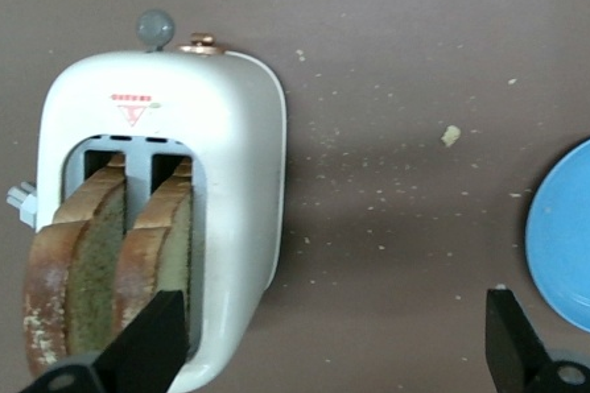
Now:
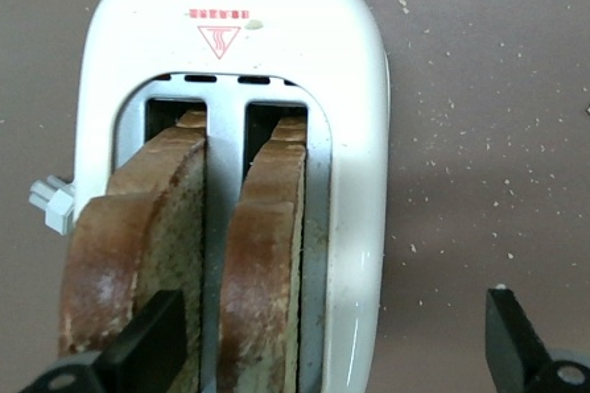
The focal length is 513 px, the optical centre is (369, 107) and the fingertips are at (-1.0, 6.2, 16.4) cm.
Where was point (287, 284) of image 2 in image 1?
[153, 278]
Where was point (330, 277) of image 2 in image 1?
[205, 268]
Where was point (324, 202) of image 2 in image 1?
[202, 220]
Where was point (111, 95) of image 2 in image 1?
[60, 149]
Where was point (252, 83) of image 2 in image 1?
[155, 142]
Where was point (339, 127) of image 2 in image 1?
[212, 172]
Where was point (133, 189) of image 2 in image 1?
[69, 219]
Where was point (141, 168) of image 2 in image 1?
[76, 204]
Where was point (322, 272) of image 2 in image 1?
[202, 265]
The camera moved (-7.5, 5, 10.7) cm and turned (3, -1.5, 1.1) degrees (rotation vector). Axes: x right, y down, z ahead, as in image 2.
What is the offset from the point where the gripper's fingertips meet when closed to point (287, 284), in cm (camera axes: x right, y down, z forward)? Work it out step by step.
Same point in image 1: (153, 278)
Lens distortion: small
Without the rotation = (153, 278) rotated by (-3, 1.5, -1.1) degrees = (168, 310)
Shift in x = 168 - 287 = -119 px
Pixels from centre = 168 - 369 = -201 px
Depth = (focal length × move right - pixels from centre × move ahead) / shift = (513 × (-7.5) - (-201) × 10.7) / (-119) = (-3847.5 - (-2150.7)) / (-119) = -1696.8 / (-119) = 14.3 cm
Right of the camera = (x - centre x) × depth / focal length = (287 - 369) × 14.3 / 513 = -2.3 cm
Down from the camera = (y - centre y) × depth / focal length = (284 - 107) × 14.3 / 513 = 4.9 cm
Offset = (right, down, depth) - fingertips = (-2.3, 4.9, 14.3) - (-1.0, 6.2, 16.4) = (-1.3, -1.3, -2.1) cm
Between the fingers? maybe
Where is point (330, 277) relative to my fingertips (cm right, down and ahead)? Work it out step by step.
Same point in image 1: (205, 268)
Lens distortion: small
Without the rotation = (205, 268) rotated by (-3, 1.5, -1.1) degrees = (220, 300)
Shift in x = 220 - 330 = -110 px
Pixels from centre = 220 - 369 = -149 px
Depth = (focal length × move right - pixels from centre × move ahead) / shift = (513 × (-7.5) - (-149) × 10.7) / (-110) = (-3847.5 - (-1594.3)) / (-110) = -2253.2 / (-110) = 20.5 cm
Right of the camera = (x - centre x) × depth / focal length = (330 - 369) × 20.5 / 513 = -1.6 cm
Down from the camera = (y - centre y) × depth / focal length = (277 - 107) × 20.5 / 513 = 6.8 cm
Offset = (right, down, depth) - fingertips = (-1.6, 6.8, 20.5) - (-1.0, 6.2, 16.4) = (-0.6, 0.6, 4.1) cm
Between the fingers? no
